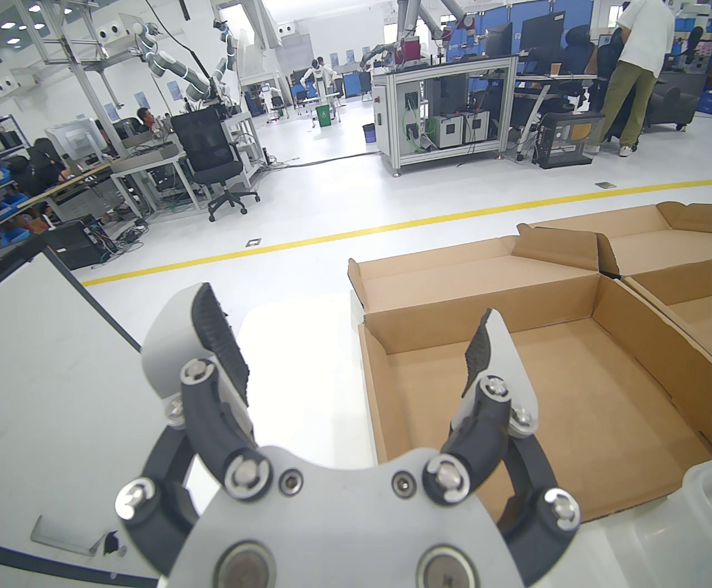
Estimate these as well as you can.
**Question:** Estimate the camera's range to the surface at (253, 166).
(A) 1.7 m
(B) 3.8 m
**Answer:** (B)

**Question:** Give me the depth of the surface at (259, 184).
(A) 3.7 m
(B) 7.2 m
**Answer:** (A)

**Question:** Which one's further back, the surface at (544, 43) or the surface at (117, 374)?
(A) the surface at (117, 374)
(B) the surface at (544, 43)
**Answer:** (B)

**Question:** Distance to the surface at (382, 106) exceeds distance to the surface at (145, 324) by how much?
(A) 2.0 m
(B) 1.0 m
**Answer:** (B)

**Question:** What's the depth to the surface at (546, 39)?
(A) 3.2 m
(B) 4.6 m
(C) 6.6 m
(D) 2.2 m
**Answer:** (D)

